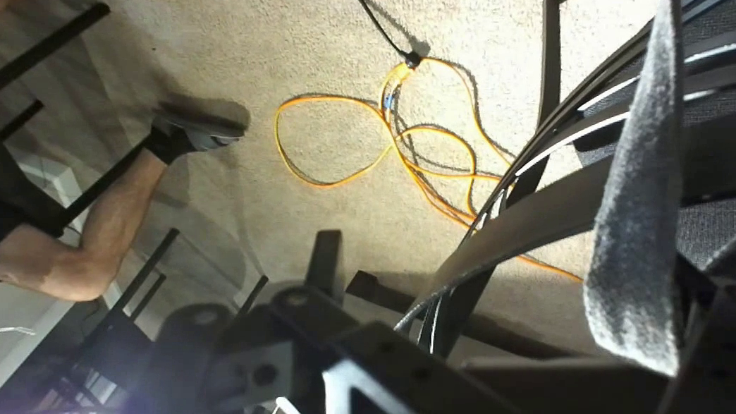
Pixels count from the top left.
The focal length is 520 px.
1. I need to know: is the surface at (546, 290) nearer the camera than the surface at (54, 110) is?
yes
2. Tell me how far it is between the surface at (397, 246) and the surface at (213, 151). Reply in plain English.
roughly 67 centimeters
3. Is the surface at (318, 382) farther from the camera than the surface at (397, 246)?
no
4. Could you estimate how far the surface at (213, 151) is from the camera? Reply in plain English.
Its depth is about 169 centimeters.
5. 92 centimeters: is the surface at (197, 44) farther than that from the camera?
yes
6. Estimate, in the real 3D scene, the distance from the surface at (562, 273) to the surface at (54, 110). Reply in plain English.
Just about 177 centimeters.
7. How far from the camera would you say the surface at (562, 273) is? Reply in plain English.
The surface at (562, 273) sits about 148 centimeters away.
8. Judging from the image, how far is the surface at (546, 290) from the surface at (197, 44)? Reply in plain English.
Just about 123 centimeters.
